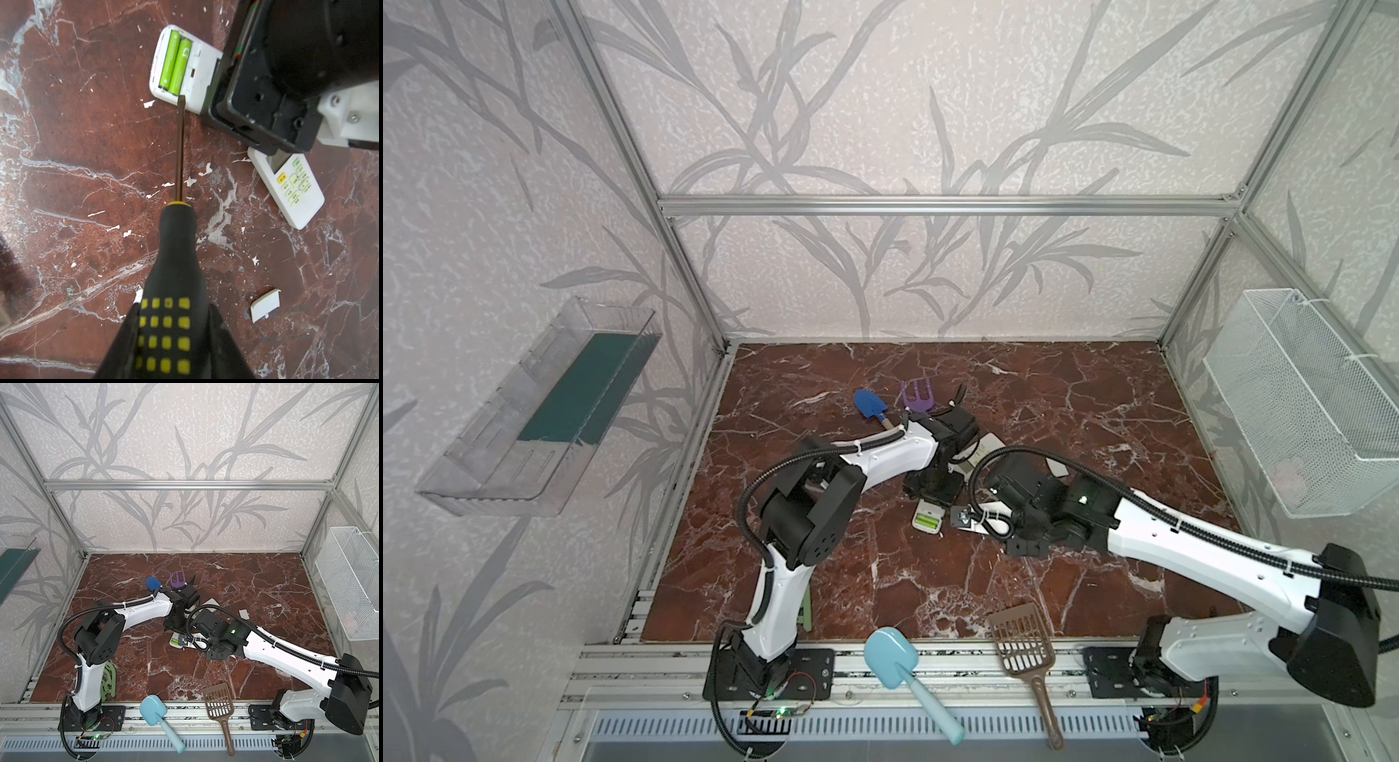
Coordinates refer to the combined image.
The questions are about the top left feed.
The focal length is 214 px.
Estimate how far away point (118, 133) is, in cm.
19.2
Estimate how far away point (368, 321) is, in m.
0.42
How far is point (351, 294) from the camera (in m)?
0.38
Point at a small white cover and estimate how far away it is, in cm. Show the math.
Position in the image: (264, 305)
Opposite edges: (251, 315), (279, 294)
Apparent size = sqrt((279 - 251)^2 + (315 - 294)^2) = 35 px
Real size: about 5.0 cm
Depth = focal length * real size / apparent size = 214 * 5.0 / 35 = 30.6 cm
